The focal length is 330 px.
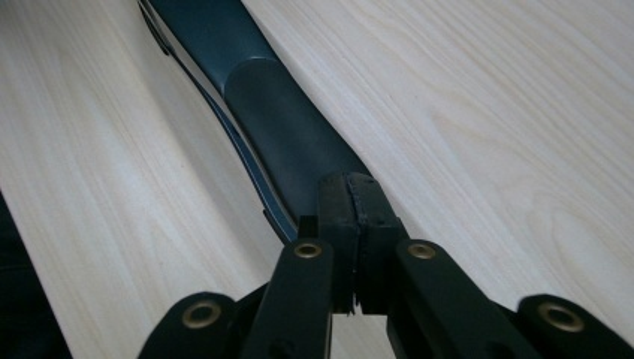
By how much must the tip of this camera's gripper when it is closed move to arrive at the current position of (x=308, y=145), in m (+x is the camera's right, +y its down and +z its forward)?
(-0.012, -0.020, 0.017)

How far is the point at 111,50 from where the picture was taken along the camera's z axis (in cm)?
22.2

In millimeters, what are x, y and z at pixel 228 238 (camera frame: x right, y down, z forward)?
(-50, 33, 183)

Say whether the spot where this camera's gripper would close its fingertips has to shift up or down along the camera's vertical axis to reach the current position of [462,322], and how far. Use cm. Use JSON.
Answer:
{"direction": "down", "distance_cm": 1.7}

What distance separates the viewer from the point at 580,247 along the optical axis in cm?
18.0

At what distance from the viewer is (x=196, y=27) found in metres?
0.167

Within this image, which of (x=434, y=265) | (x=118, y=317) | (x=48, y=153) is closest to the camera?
(x=434, y=265)

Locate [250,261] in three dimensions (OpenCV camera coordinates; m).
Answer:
(-0.036, 0.045, 0.179)

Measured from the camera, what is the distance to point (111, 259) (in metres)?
0.180

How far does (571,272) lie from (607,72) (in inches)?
5.45

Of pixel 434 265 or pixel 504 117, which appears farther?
pixel 504 117

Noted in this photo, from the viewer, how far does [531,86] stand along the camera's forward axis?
0.211 meters

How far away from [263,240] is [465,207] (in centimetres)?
11.7

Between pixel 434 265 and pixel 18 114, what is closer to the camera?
pixel 434 265

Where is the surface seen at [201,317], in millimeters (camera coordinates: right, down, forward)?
(-20, 25, 57)

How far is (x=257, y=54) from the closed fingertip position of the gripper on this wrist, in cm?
9.3

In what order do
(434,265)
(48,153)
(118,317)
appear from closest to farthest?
(434,265), (118,317), (48,153)

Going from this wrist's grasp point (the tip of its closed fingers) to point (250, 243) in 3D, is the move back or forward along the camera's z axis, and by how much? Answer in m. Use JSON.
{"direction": "forward", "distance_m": 0.070}

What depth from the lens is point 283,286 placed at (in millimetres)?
61

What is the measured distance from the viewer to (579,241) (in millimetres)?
181

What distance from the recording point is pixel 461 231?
0.183m

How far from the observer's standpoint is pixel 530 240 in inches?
7.15

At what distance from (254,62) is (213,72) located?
0.072 ft

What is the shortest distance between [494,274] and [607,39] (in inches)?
7.31

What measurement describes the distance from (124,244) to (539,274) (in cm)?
23.0

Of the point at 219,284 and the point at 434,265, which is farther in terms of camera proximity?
the point at 219,284

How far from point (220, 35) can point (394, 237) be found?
0.465ft
